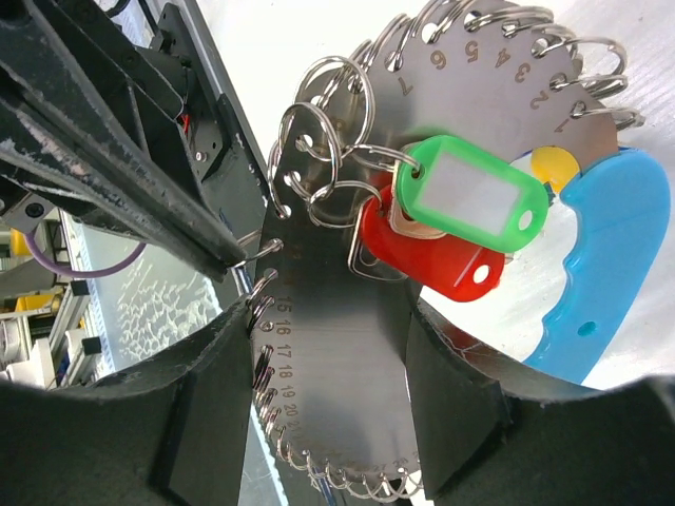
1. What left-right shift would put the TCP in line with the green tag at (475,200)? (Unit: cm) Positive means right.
+3.6
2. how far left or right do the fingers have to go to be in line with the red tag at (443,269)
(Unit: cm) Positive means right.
+3.1
